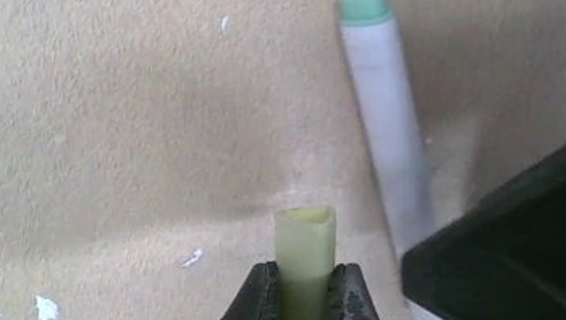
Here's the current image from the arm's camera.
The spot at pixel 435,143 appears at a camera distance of 18.2 centimeters.
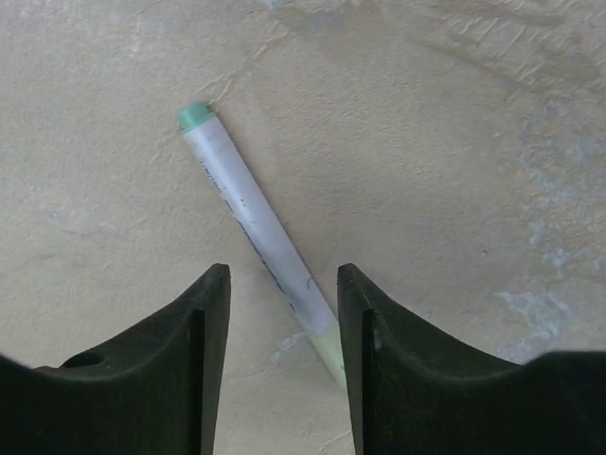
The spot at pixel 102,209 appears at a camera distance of 16.3 centimeters.
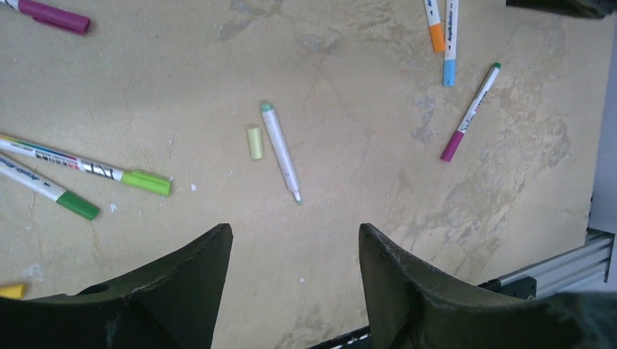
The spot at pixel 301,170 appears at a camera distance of 33.9 centimeters.
